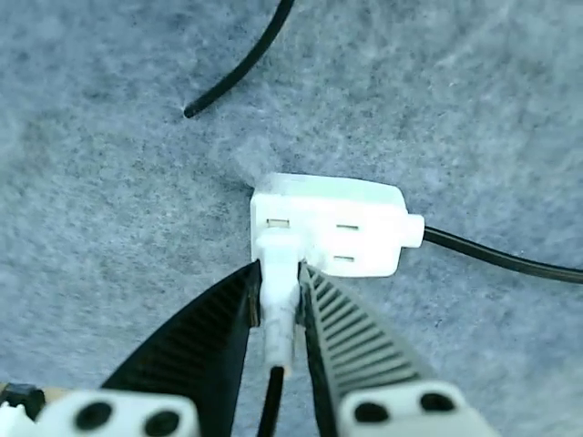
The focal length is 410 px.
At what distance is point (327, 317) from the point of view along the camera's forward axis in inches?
4.07

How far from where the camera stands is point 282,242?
5.32 inches

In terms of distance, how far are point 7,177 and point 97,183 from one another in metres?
0.038

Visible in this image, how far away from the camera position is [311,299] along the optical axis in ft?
0.366

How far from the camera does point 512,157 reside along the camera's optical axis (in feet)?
0.504

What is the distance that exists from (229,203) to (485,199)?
0.340 feet

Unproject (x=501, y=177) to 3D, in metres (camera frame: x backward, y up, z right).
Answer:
(-0.158, 0.016, 0.080)

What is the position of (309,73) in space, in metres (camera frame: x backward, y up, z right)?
(-0.146, 0.052, 0.006)

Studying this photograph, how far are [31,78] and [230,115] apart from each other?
0.074 m

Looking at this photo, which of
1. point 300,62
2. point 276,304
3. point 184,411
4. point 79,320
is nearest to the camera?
point 184,411

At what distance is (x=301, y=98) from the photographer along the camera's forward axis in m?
0.152

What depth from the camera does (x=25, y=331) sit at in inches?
8.94

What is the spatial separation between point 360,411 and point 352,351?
18 mm

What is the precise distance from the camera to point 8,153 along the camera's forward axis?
166mm

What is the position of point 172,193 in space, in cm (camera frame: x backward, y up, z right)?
(-17.1, 1.1, -5.0)

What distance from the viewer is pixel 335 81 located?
147 mm

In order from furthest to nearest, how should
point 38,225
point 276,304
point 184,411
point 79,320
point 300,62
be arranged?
point 79,320 > point 38,225 > point 300,62 > point 276,304 > point 184,411

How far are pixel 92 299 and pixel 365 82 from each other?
166 mm

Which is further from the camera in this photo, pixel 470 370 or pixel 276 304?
pixel 470 370

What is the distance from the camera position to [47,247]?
190mm

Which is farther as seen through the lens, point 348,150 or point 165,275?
point 165,275

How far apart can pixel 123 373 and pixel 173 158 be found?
3.88 inches

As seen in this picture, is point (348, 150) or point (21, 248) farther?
point (21, 248)
